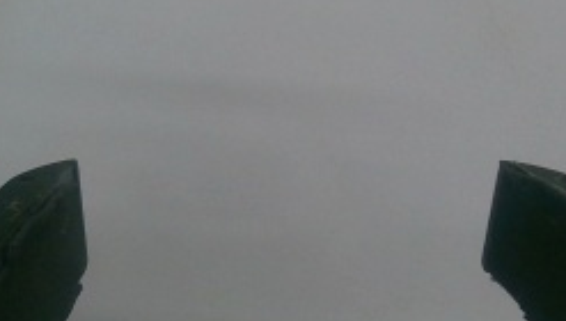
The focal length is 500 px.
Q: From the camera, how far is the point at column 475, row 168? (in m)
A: 0.177
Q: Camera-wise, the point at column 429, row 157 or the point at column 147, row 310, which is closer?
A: point at column 147, row 310
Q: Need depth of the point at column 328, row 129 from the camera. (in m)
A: 0.175
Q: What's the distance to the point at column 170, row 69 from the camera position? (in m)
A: 0.178
